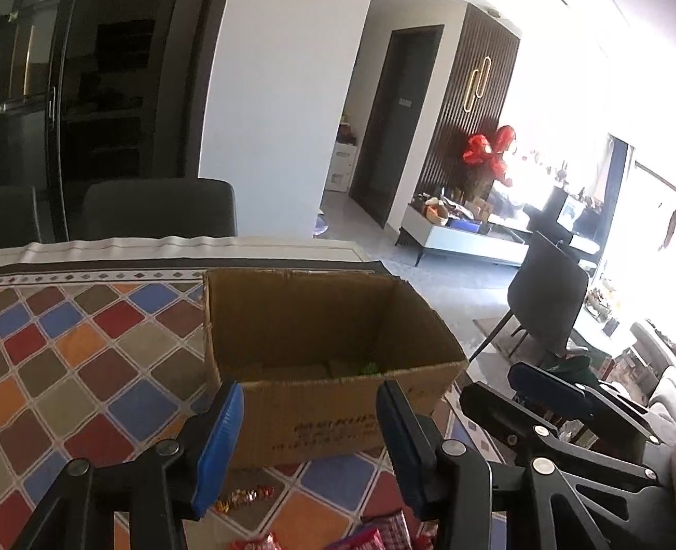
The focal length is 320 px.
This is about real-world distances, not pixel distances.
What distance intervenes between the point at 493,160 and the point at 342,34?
182.2 centimetres

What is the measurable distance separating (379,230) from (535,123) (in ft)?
6.694

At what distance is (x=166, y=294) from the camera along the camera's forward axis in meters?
0.468

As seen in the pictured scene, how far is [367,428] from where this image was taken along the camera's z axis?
11.12 inches

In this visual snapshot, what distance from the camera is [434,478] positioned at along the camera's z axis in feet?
0.218

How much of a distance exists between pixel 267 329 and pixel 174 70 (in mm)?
1373

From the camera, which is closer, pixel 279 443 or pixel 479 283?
pixel 279 443

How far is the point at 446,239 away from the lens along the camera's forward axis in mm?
2451

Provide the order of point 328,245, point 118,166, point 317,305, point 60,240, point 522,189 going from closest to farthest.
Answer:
point 317,305
point 328,245
point 60,240
point 118,166
point 522,189

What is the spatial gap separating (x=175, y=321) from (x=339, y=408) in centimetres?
30.6

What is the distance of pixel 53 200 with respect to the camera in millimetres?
1056

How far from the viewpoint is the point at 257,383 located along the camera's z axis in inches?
7.79

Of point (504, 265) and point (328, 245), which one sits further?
point (504, 265)

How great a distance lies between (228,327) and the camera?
0.335 meters

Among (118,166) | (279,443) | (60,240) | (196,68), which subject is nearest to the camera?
(279,443)

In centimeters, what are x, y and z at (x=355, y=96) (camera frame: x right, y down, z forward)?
(25.8, -220.4, 349.9)

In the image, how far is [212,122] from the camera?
1144 mm

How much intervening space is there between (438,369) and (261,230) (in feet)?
4.518

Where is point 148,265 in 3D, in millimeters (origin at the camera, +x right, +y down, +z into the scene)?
(-351, -24, 520)

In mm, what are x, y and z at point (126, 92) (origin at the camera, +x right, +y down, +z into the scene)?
(-2033, -1920, 2299)

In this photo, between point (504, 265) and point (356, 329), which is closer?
point (356, 329)

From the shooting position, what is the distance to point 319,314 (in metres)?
0.369

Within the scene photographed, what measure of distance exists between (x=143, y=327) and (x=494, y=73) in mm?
3007
